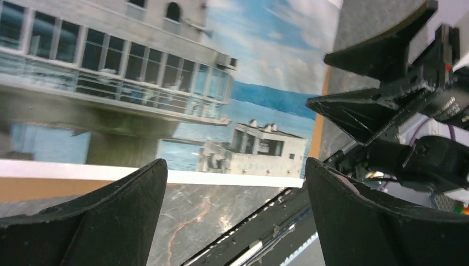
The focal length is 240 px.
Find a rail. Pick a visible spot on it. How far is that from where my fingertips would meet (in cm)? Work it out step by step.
Where the fingertips would meet: at (235, 163), depth: about 14.9 cm
Rail: at (25, 70), depth: about 19.3 cm
Ahead = object depth - fingertip depth = 19.3 - 14.9 = 4.4 cm
Right of the fingertips: about -17.2 cm
Down from the fingertips: about -7.0 cm
Distance = sqrt(ahead^2 + right^2 + down^2) = sqrt(4.4^2 + (-17.2)^2 + (-7.0)^2) = 19.1 cm
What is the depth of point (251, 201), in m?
0.344
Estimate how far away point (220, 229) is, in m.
0.323
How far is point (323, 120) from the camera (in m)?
0.391
